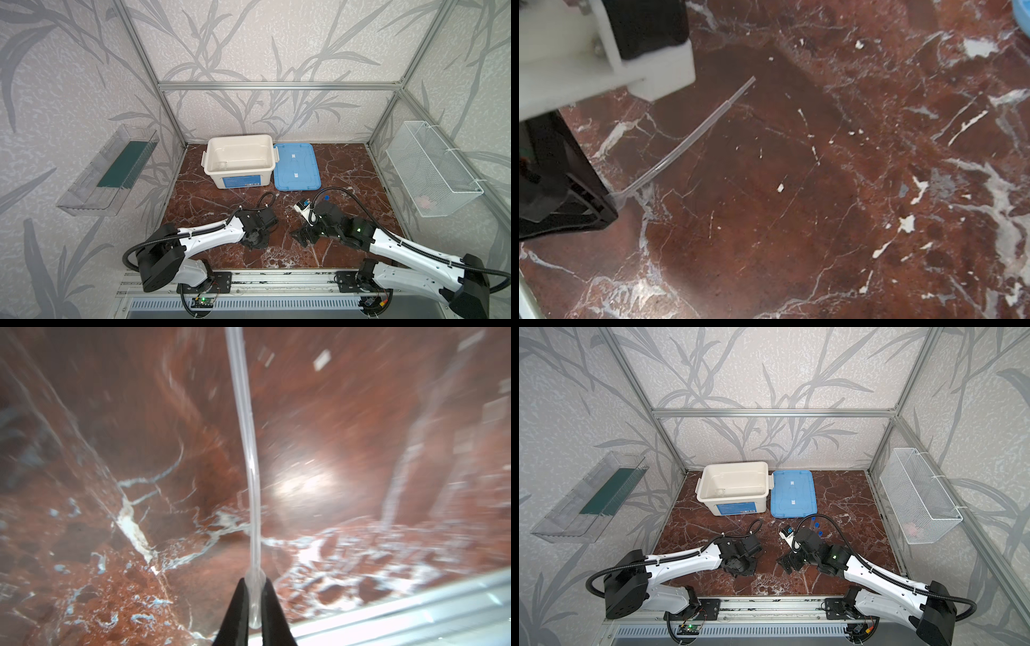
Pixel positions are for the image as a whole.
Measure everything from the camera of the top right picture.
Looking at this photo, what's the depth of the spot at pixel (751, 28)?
Estimated at 31.2 centimeters.
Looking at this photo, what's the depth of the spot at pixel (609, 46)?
Estimated at 14.8 centimeters.
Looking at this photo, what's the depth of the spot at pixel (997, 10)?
Estimated at 27.5 centimeters.
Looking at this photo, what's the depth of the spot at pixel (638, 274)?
Estimated at 25.2 centimeters.
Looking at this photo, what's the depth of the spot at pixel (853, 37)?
Estimated at 29.0 centimeters.
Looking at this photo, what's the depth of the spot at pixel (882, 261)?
Estimated at 22.6 centimeters.
